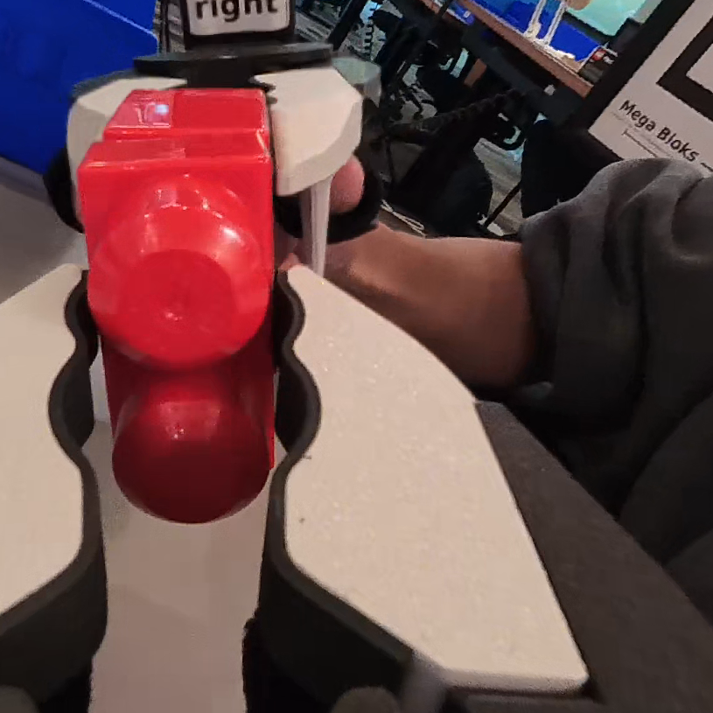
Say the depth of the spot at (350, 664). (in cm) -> 7.1 centimetres.
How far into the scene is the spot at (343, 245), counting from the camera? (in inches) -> 17.4 inches.
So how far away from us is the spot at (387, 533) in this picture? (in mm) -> 78 millimetres.
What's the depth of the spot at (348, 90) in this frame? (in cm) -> 18.9 centimetres.
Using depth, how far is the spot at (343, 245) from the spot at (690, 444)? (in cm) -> 21.8 centimetres.
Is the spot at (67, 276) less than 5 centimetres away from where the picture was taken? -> No.
